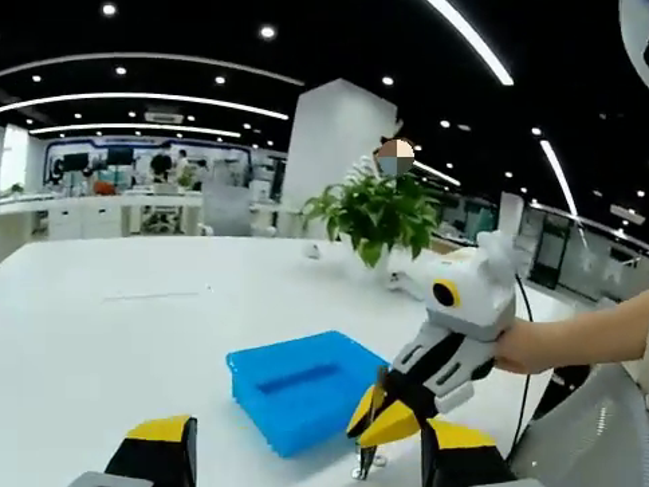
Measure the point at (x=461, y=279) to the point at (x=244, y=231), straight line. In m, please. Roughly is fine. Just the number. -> 2.2
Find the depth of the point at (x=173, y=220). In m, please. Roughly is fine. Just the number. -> 4.2
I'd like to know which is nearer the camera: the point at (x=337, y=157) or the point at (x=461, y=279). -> point at (x=461, y=279)
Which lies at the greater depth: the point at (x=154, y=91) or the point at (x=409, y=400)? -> point at (x=154, y=91)
